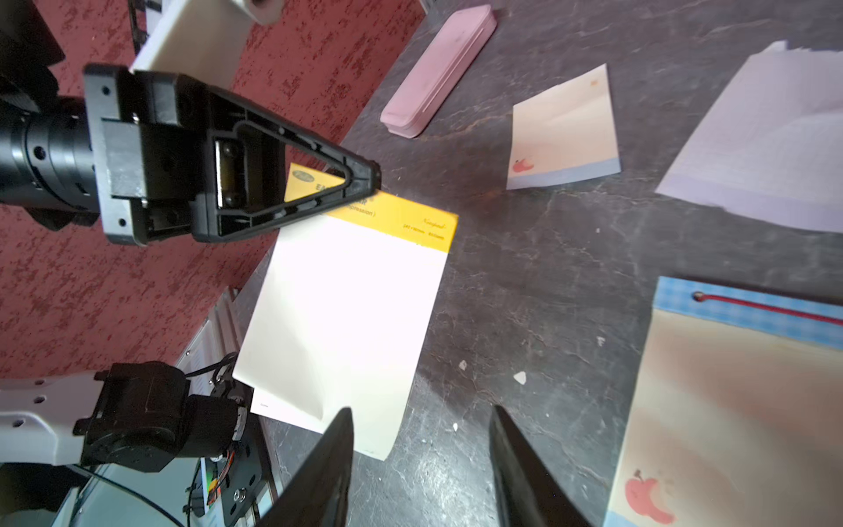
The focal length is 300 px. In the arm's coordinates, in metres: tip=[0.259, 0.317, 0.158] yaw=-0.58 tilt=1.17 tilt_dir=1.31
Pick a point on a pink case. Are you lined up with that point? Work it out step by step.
Pink case: pixel (446, 59)
Where the gripper would land, going straight down: (549, 452)
Error right in the picture ≈ -0.022 m
Error up in the picture ≈ 0.439 m
Picture right, in the arm's axes = (cos(yaw), sin(yaw)) = (cos(-0.58), sin(-0.58)) = (0.836, -0.548)
Picture up, in the arm's axes = (-sin(yaw), cos(yaw)) = (0.548, 0.836)
Move = error right · picture right + error up · picture up = -0.022 · (0.836, -0.548) + 0.439 · (0.548, 0.836) = (0.222, 0.379) m
Target = tip + move = (0.259, 0.317) + (0.222, 0.379) = (0.481, 0.696) m
Distance to move = √(0.222² + 0.379²) = 0.439 m
Lined up (within 0.02 m)? 0.439 ≥ 0.02, so no
